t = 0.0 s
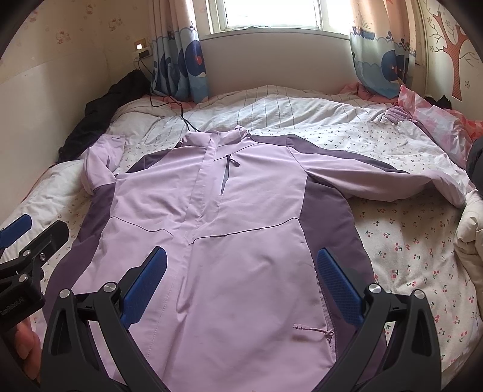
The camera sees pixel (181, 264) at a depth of 25 centimeters.
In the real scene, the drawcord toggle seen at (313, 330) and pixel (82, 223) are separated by 46 centimeters, point to point.
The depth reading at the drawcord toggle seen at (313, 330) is 15 centimeters.
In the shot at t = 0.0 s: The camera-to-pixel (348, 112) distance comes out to 62 centimeters.
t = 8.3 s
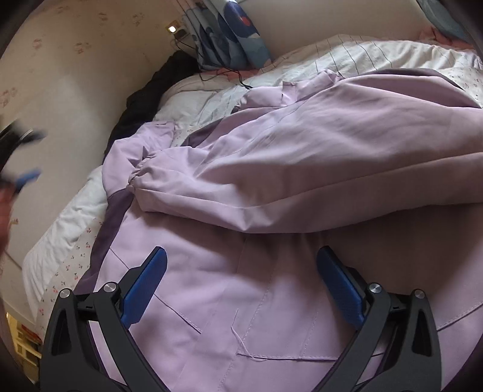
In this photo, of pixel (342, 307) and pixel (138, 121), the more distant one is pixel (138, 121).
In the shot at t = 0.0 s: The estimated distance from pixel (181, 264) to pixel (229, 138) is 37 centimeters.
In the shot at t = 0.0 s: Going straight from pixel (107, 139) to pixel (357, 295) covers 86 centimeters.
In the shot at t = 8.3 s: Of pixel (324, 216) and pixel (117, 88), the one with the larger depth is pixel (117, 88).
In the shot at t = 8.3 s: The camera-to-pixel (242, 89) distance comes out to 56 centimeters.
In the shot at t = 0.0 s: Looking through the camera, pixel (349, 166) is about 32 centimeters away.
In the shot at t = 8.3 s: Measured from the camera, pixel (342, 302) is 7 centimeters away.
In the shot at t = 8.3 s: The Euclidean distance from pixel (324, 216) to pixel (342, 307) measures 5 centimeters.
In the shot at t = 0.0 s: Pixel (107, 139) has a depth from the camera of 60 centimeters.
